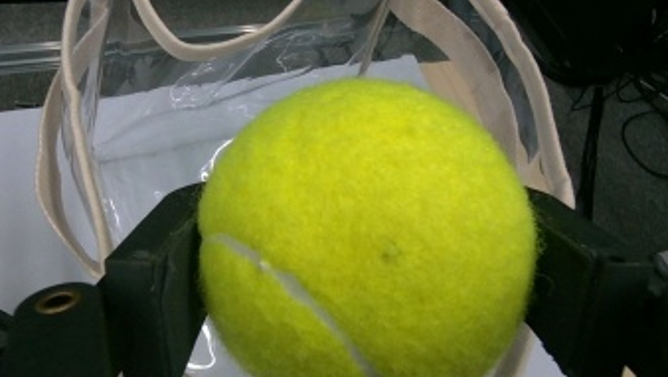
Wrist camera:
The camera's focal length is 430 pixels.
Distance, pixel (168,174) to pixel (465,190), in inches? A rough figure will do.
14 in

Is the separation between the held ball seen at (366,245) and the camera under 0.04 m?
No

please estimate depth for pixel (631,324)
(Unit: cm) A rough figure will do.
7 cm

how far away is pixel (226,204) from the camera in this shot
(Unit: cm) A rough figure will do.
7 cm

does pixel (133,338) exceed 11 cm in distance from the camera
No

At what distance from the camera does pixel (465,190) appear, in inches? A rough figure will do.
3 in

